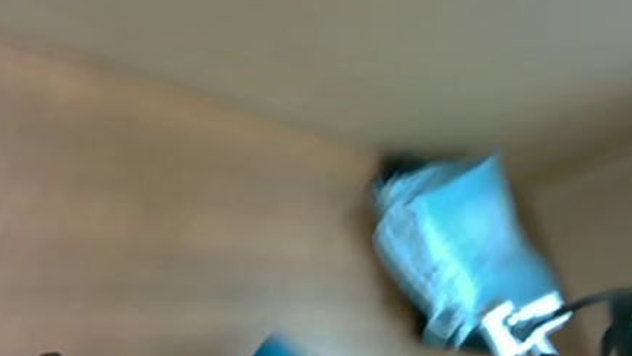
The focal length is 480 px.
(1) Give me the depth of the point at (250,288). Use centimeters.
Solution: Roughly 45.7 centimeters
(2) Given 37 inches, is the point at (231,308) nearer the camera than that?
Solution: Yep
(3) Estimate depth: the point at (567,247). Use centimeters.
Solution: Roughly 93.9 centimeters
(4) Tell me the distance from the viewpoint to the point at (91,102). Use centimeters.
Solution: Roughly 44.6 centimeters
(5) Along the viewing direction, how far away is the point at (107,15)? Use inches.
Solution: Roughly 16.3 inches
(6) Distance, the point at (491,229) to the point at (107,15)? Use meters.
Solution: Roughly 0.551 meters
